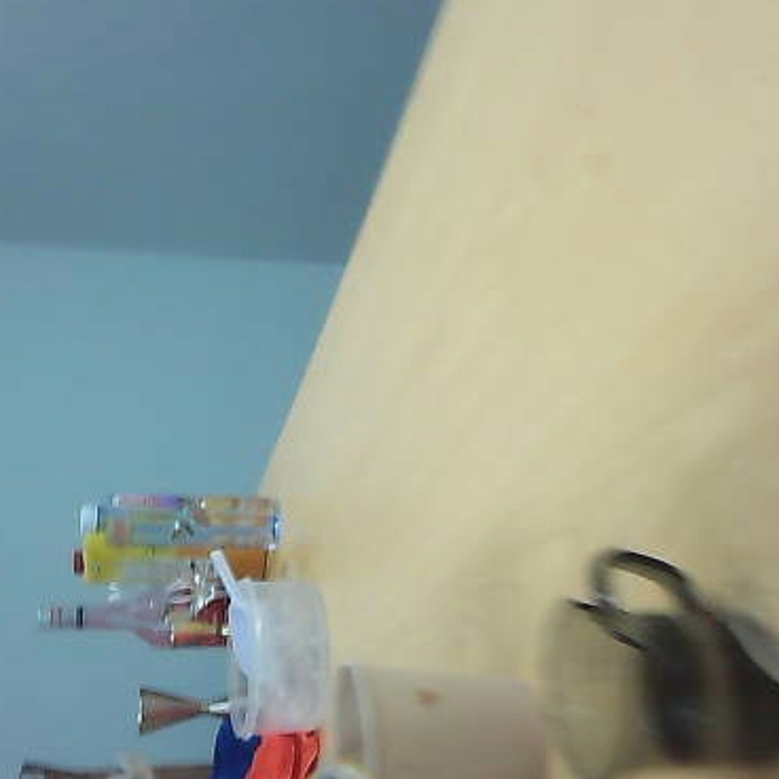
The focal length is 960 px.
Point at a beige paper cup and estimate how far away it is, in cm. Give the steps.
Pixel: (439, 737)
Endpoints: (330, 735), (545, 752)
Apparent size = √((545 - 330)² + (752 - 735)²) = 216 px
Physical size ≈ 10.9 cm
Distance from the camera = focal length · physical size / apparent size = 960 · 10.9 / 216 = 48.4 cm
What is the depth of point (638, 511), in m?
0.393
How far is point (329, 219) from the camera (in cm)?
246.8
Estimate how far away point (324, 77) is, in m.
2.022
